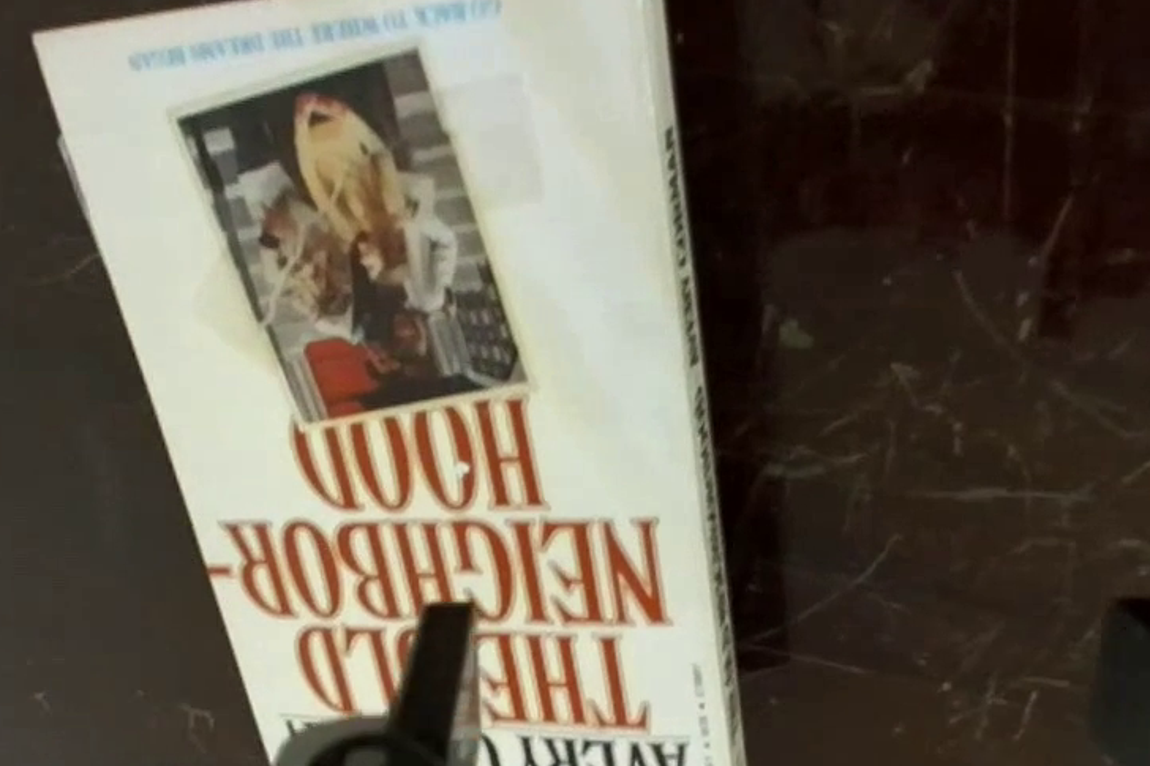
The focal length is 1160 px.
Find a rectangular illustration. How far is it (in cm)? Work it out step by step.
Location: (321, 153)
Edges: (299, 79), (401, 406)
Span in pixels = sqrt((401 - 299)^2 + (406 - 79)^2) = 343 px
True span: about 5.9 cm
Distance from the camera = focal length * true span / span in pixels = 1160 * 5.9 / 343 = 20.0 cm
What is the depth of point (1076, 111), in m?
0.199
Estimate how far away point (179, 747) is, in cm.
35.0
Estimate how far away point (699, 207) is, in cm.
22.6
